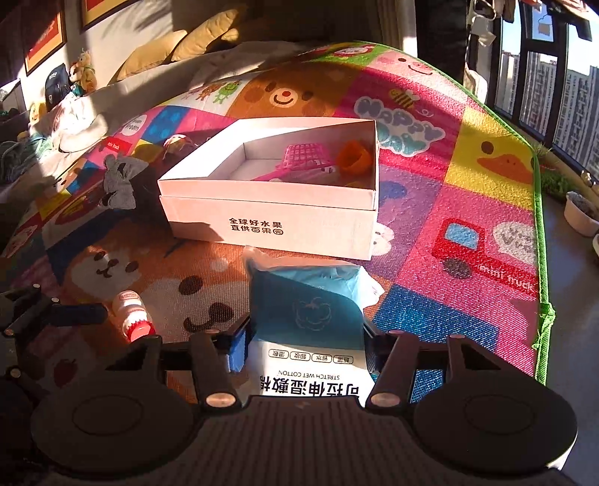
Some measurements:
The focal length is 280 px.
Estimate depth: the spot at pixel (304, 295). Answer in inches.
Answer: ~4.5 inches
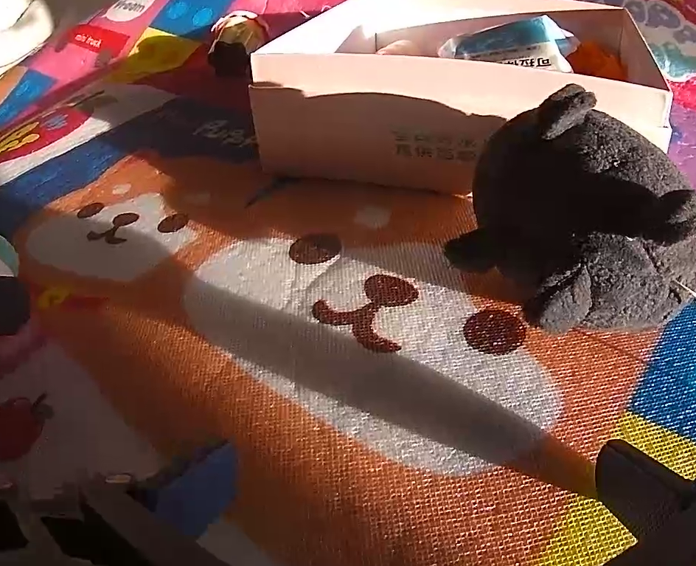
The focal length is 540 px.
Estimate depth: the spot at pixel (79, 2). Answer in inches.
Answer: ~48.4 inches
